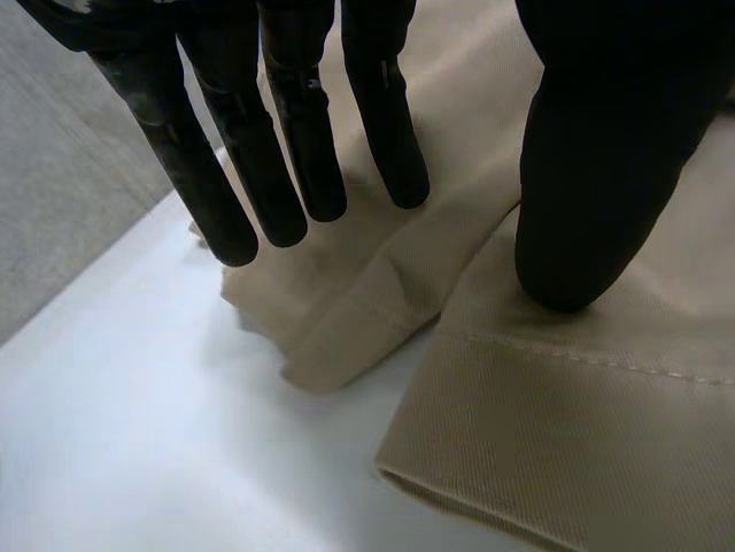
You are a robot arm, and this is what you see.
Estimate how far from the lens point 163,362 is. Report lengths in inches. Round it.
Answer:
about 9 inches
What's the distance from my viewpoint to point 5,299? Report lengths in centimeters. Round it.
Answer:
about 47 centimeters
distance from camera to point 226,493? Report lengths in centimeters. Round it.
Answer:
about 14 centimeters
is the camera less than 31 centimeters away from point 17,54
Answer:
no
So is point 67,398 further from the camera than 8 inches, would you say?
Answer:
yes
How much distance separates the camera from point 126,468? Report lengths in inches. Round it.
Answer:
about 7 inches
